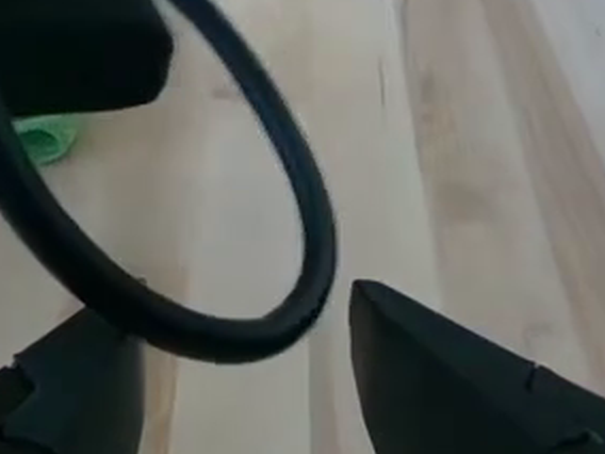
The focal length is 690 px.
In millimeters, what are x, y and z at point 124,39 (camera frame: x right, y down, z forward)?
(-41, -43, 153)

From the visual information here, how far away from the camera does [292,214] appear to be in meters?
0.27

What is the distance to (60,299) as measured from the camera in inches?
9.24

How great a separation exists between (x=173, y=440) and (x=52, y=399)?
0.15 m

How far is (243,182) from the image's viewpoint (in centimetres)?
27.8

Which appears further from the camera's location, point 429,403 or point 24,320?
point 24,320

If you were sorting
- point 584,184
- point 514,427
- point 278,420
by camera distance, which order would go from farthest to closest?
point 584,184 → point 278,420 → point 514,427

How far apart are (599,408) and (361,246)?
19.3 centimetres

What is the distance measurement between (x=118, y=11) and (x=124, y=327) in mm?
98

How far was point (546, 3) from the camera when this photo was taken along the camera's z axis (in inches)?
14.63

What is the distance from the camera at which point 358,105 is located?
312 mm

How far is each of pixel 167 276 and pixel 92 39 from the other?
0.12 metres

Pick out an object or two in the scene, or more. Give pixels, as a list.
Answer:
- black cable (137,118)

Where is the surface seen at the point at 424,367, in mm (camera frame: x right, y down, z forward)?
(13, 16, 83)

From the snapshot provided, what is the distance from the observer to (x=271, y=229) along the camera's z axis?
26.5cm

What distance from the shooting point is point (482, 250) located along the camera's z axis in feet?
0.88

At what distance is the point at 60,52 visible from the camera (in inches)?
5.76
